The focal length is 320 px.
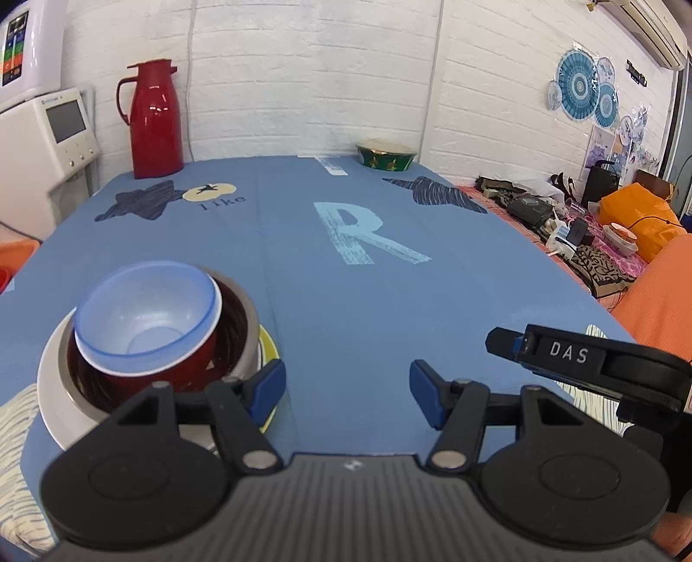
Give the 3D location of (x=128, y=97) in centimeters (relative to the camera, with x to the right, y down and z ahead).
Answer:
(-57.7, -47.9, 55.0)

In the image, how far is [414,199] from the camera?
1.989 ft

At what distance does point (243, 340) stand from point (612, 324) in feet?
1.49

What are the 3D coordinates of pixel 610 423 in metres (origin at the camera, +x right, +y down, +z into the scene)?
(0.240, 0.128, 0.215)

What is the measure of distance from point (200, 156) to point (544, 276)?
0.84 meters

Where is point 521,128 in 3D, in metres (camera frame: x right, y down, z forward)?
(0.586, -0.571, 0.944)

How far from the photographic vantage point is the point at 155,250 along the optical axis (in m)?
0.37

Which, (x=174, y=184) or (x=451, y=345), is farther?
(x=174, y=184)

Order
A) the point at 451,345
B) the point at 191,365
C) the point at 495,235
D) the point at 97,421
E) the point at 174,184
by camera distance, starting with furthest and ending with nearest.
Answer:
the point at 174,184 > the point at 495,235 > the point at 451,345 > the point at 191,365 > the point at 97,421

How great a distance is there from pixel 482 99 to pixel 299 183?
2.270 ft

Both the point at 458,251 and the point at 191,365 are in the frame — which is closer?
the point at 191,365

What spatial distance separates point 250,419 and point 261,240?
0.36m

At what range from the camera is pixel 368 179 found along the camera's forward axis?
26.84 inches

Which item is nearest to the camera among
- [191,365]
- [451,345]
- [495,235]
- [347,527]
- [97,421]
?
[347,527]

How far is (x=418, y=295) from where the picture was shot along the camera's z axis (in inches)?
13.76

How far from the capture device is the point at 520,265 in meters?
0.44

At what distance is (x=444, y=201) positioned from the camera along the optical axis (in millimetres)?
619

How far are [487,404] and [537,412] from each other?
0.053 ft

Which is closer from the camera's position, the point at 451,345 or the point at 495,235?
the point at 451,345

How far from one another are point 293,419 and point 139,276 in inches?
6.14

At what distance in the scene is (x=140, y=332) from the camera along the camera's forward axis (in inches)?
7.95

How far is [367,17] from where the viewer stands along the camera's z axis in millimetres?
635

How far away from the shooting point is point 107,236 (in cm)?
38.5
